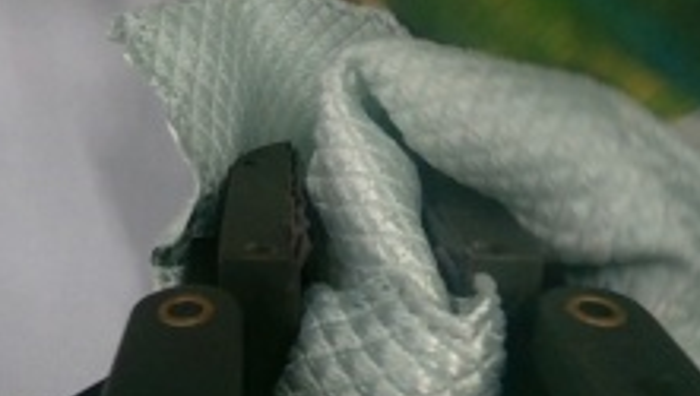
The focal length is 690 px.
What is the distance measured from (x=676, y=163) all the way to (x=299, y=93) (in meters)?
0.05

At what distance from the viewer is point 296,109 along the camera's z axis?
0.10 metres

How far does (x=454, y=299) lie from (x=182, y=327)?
2.9 centimetres

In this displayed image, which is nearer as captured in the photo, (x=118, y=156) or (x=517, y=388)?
(x=517, y=388)

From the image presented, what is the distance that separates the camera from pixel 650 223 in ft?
0.28

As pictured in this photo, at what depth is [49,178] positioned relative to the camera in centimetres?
13.0

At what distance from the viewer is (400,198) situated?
3.22 inches

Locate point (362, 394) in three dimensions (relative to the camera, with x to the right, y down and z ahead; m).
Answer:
(0.001, 0.019, 0.068)

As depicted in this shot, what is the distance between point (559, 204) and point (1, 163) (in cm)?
10.5

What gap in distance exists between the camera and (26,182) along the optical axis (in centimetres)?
13.0

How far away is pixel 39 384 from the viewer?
0.12m

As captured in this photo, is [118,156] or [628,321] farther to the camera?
[118,156]

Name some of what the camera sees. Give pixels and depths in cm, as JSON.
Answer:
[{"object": "pale green waffle cloth", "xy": [505, 128], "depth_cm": 8.6}]

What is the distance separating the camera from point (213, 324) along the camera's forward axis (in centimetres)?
6.5

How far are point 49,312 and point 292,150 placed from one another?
0.191 ft

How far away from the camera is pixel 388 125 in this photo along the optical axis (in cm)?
9.0

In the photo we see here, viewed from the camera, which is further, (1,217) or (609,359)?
(1,217)

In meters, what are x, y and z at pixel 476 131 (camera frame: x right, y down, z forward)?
(0.015, -0.008, 0.086)
